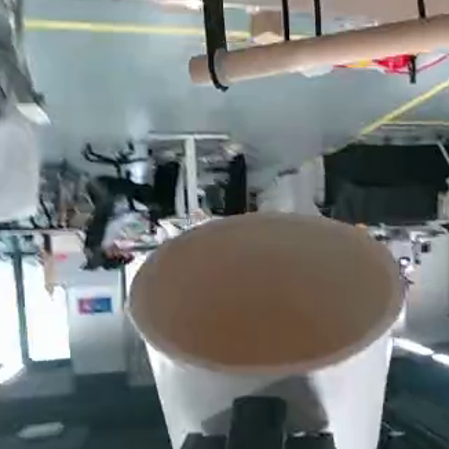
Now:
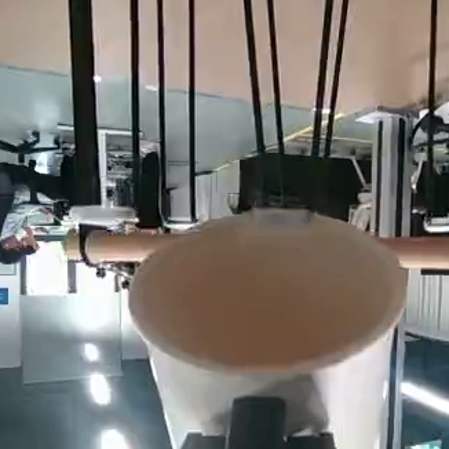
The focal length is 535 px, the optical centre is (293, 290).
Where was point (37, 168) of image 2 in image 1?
[133, 179]
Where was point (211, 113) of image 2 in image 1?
[290, 107]
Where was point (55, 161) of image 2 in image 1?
[149, 172]
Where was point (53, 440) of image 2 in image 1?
[156, 439]
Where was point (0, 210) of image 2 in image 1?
[102, 217]
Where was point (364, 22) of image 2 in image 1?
out of view
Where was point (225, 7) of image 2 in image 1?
out of view
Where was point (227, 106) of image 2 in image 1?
[310, 99]
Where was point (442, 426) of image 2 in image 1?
out of view
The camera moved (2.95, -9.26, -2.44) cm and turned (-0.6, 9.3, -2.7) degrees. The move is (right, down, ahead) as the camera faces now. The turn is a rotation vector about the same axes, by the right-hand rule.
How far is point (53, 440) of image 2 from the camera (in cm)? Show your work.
Same point in image 1: (156, 439)
Lens distortion: small
Without the rotation = (156, 439) rotated by (0.6, -9.3, 2.7) degrees = (52, 432)
Shift in y = 432 - 440 = -8 px, too small to triangulate
Depth by eye: about 555.7 cm
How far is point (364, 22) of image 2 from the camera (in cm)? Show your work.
Same point in image 1: out of view, so can't triangulate
Depth by eye: about 39.6 cm
